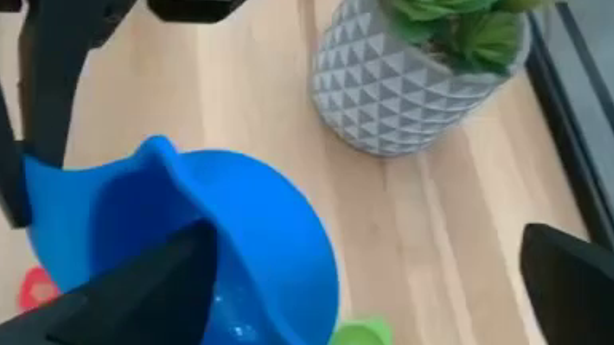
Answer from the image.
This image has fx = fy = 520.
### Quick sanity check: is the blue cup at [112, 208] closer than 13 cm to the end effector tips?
Yes

